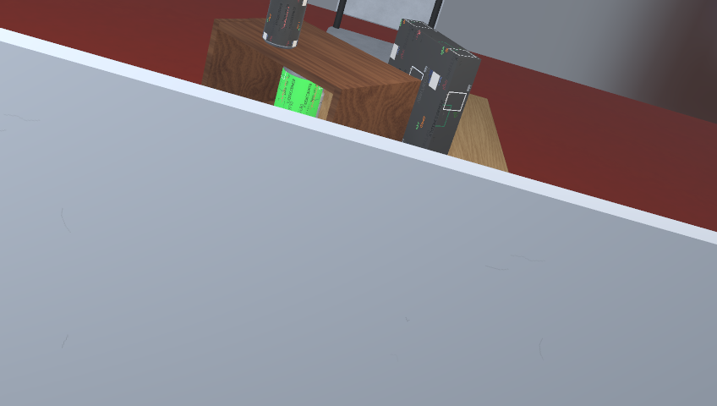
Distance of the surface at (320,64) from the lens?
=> The surface at (320,64) sits about 1144 millimetres away.
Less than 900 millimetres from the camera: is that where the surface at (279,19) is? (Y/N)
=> N
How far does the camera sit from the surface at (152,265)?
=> Roughly 486 millimetres.
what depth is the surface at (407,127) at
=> It's about 1518 millimetres away.
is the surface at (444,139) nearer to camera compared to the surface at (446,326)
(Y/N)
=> N
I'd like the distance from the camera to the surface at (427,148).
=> Roughly 1467 millimetres.
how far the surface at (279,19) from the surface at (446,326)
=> About 751 millimetres apart.
